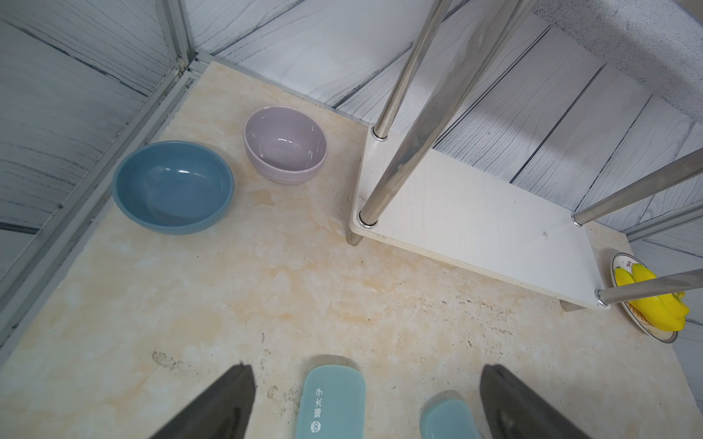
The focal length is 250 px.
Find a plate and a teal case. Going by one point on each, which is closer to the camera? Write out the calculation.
Plate: pixel (623, 259), depth ≈ 58.7 cm
Teal case: pixel (333, 400), depth ≈ 28.0 cm
Comparison: 28.0 < 58.7
Answer: teal case
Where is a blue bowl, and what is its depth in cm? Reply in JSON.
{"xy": [172, 180], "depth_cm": 31.6}
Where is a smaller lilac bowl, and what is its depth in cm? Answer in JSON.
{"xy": [284, 138], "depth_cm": 38.1}
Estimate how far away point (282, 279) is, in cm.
32.4
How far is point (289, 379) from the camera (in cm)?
28.3
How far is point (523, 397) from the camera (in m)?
0.072
